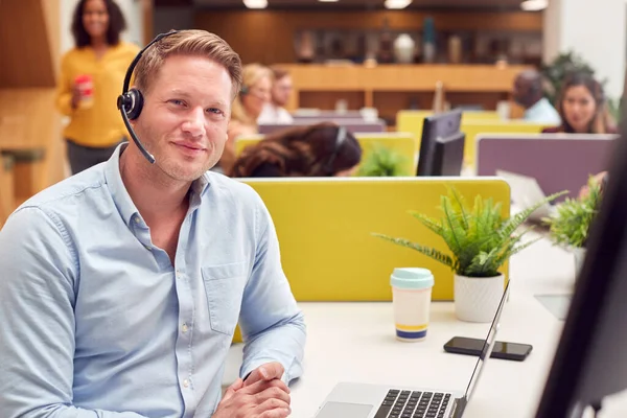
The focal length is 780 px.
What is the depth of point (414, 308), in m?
1.586
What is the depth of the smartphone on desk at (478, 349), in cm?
152.0
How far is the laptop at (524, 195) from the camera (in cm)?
263.9
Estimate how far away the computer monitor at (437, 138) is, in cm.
233.2
